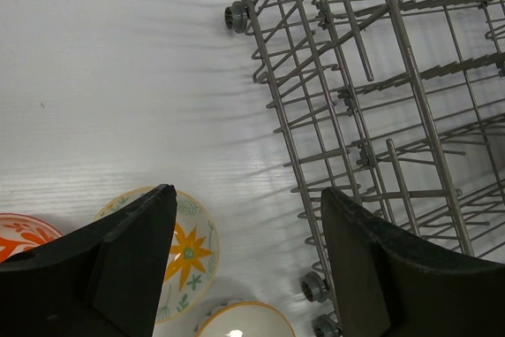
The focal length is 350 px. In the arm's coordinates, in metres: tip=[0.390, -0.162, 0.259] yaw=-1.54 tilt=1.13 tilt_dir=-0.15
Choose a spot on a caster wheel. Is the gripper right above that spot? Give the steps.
Caster wheel: pixel (236, 13)
Spot straight below the gripper: (183, 211)
Error right in the picture ≈ 0.049 m
Error up in the picture ≈ 0.224 m
Picture right, in the arm's axes = (cos(yaw), sin(yaw)) = (cos(-1.54), sin(-1.54)) = (0.031, -1.000)
Picture up, in the arm's axes = (-sin(yaw), cos(yaw)) = (1.000, 0.031)
Move = error right * picture right + error up * picture up = 0.049 * (0.031, -1.000) + 0.224 * (1.000, 0.031) = (0.226, -0.042) m
New position = tip + move = (0.390, -0.162) + (0.226, -0.042) = (0.616, -0.204) m
Distance to move = sqrt(0.226^2 + (-0.042)^2) = 0.230 m
Lined up (within 0.02 m)? 0.230 >= 0.02, so no
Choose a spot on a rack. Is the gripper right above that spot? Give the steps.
Rack: pixel (332, 24)
Spot straight below the gripper: (183, 211)
Error right in the picture ≈ 0.174 m
Error up in the picture ≈ 0.235 m
Picture right, in the arm's axes = (cos(yaw), sin(yaw)) = (cos(-1.54), sin(-1.54)) = (0.031, -1.000)
Picture up, in the arm's axes = (-sin(yaw), cos(yaw)) = (1.000, 0.031)
Move = error right * picture right + error up * picture up = 0.174 * (0.031, -1.000) + 0.235 * (1.000, 0.031) = (0.240, -0.167) m
New position = tip + move = (0.390, -0.162) + (0.240, -0.167) = (0.630, -0.329) m
Distance to move = sqrt(0.240^2 + (-0.167)^2) = 0.292 m
Lined up (within 0.02 m)? 0.292 >= 0.02, so no
